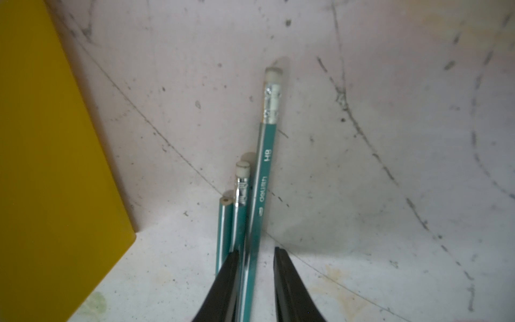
Question: how far away is the teal pencil at (272, 73) from the camera in this shot
(Unit: cm)
Answer: ~7cm.

Question: Compute the x-y correction (gripper frame, no approach) needed to point the gripper at the teal pencil at (272, 73). (Unit: cm)
Answer: Right by 1cm, then up by 8cm.

